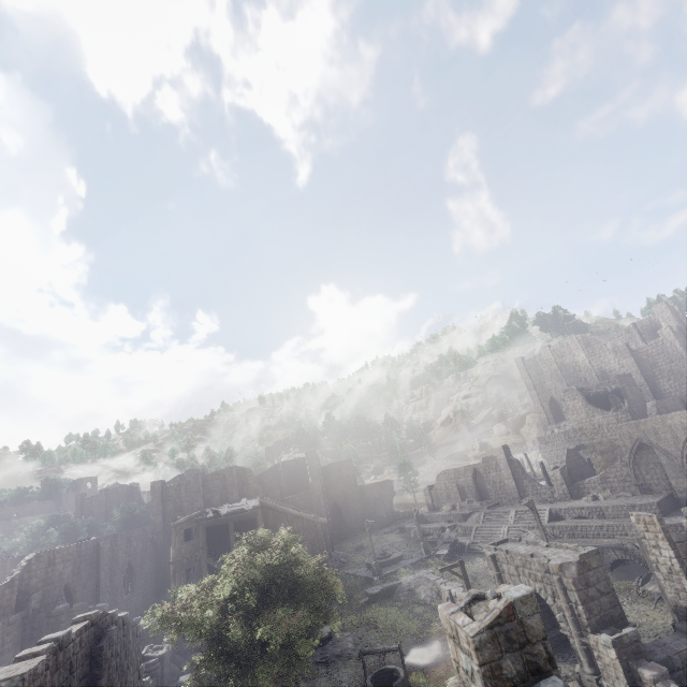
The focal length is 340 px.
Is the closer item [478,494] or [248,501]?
[248,501]

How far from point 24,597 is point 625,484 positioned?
48.0 m

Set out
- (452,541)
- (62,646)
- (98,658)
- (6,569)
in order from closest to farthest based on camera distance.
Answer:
(62,646) < (98,658) < (452,541) < (6,569)

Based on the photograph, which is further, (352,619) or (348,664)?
(352,619)

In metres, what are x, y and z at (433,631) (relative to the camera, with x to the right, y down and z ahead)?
(5.67, 18.22, 21.72)

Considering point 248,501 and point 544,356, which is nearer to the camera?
point 248,501

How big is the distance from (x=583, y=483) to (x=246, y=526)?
32322 mm

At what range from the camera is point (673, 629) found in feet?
52.8

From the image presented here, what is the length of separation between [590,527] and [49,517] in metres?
101

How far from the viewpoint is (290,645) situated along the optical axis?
42.9 feet

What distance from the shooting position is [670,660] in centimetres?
1347

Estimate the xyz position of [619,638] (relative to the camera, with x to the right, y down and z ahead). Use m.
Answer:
(10.69, 11.40, 13.29)

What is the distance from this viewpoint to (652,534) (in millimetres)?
15789

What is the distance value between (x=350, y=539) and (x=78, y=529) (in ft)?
141

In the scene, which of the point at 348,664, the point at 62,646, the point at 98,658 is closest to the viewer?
the point at 62,646

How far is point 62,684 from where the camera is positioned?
11172 millimetres

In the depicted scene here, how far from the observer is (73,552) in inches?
1129

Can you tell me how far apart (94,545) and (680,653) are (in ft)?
133

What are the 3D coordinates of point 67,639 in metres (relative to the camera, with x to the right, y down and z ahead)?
(-9.29, 9.94, 11.55)

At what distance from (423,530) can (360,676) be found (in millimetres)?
27015

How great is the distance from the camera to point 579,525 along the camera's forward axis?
28.8m

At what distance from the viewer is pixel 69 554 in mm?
28234

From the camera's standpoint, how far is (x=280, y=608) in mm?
12867
